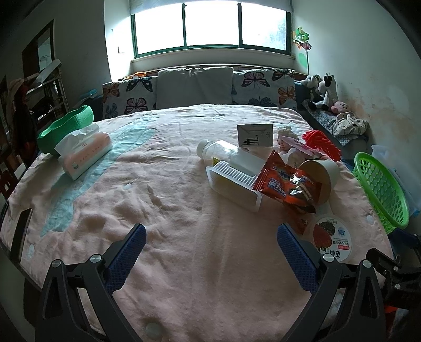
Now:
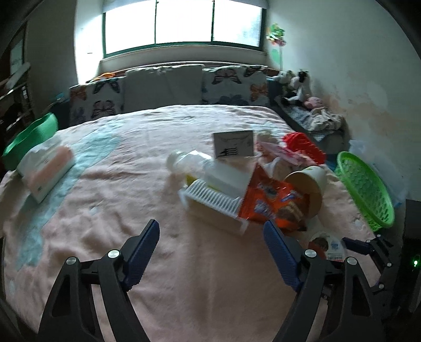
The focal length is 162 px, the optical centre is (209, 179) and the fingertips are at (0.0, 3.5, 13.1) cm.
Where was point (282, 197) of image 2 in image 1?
[294, 180]
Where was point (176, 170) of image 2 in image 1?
[205, 157]
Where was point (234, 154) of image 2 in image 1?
[255, 143]
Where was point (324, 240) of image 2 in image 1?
[331, 225]
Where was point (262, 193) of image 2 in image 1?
[276, 173]
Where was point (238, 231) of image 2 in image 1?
[253, 207]
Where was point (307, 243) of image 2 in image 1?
[313, 225]
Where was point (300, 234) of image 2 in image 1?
[310, 216]
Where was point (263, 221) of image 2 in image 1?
[274, 197]
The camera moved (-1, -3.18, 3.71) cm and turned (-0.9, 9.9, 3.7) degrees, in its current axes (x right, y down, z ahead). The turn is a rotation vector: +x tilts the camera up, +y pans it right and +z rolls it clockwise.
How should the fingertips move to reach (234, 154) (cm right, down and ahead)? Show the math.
Match in image 1: (255, 143)
Lens distortion: too large to triangulate
Depth by eye ≈ 24.4 cm
Right of the camera = (x − centre x) × depth / focal length = (234 − 209) × 24.4 / 162 = 3.8 cm
Down from the camera = (y − centre y) × depth / focal length = (154 − 179) × 24.4 / 162 = -3.8 cm
From the fingertips = (right, down, depth) − fingertips = (3.8, -3.8, 24.4) − (0.0, 3.5, 13.1) = (3.8, -7.3, 11.3) cm
Is that point where the fingertips would close? no
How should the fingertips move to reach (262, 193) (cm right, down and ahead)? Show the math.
Match in image 1: (276, 173)
Lens distortion: small
With the camera's turn undone = (276, 173) rotated by (0.9, -9.9, -3.7) degrees = (245, 168)
Shift in y = 168 − 193 = -25 px
Pixels from centre = 168 − 179 = -11 px
Depth = (focal length × move down − pixels from centre × move ahead) / shift = (162 × (-3.18) − (-11) × 3.71) / (-25) = (-515.16 − (-40.81)) / (-25) = -474.35 / (-25) = 19.0 cm
Right of the camera ≈ 6.5 cm
Down from the camera ≈ 1.7 cm
From the fingertips = (right, down, depth) − fingertips = (6.5, 1.7, 19.0) − (0.0, 3.5, 13.1) = (6.5, -1.8, 5.9) cm
Is that point where the fingertips would close? no
